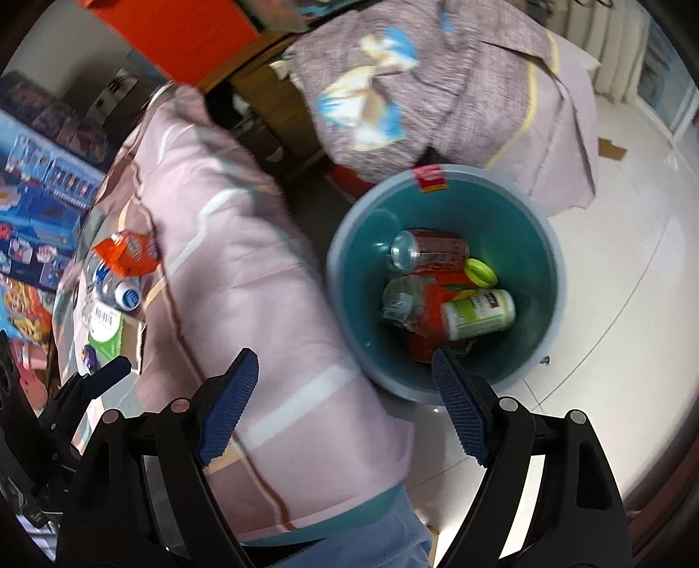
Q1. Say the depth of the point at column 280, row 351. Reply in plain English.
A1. Depth: 187 mm.

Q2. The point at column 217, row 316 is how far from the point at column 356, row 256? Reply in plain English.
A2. Around 158 mm.

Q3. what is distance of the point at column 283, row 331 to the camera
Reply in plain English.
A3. It's about 192 mm away.

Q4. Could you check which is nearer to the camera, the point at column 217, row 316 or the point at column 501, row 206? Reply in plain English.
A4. Closer: the point at column 217, row 316

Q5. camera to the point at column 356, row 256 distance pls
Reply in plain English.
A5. The point at column 356, row 256 sits about 293 mm away.

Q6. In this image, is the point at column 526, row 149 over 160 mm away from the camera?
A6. yes

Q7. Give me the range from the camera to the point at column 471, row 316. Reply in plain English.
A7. Somewhere near 294 mm.

